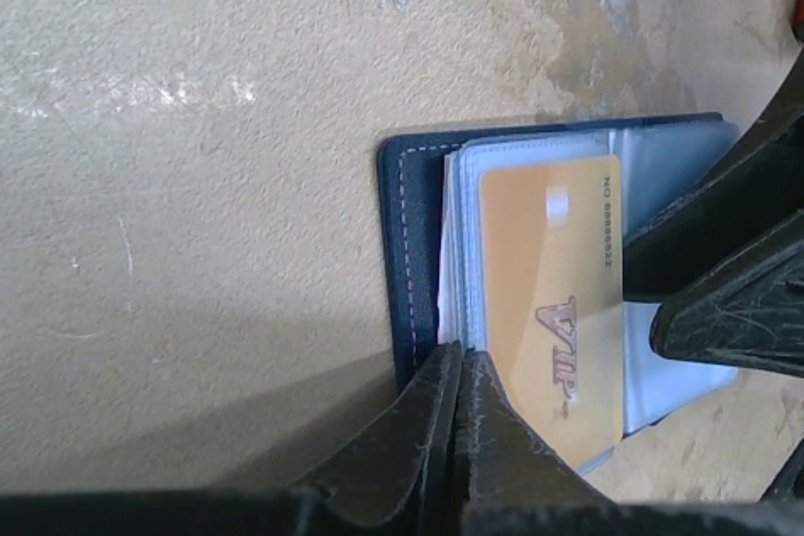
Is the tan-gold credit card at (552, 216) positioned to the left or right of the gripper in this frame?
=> right
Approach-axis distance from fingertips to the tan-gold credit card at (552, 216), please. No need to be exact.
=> 36 mm
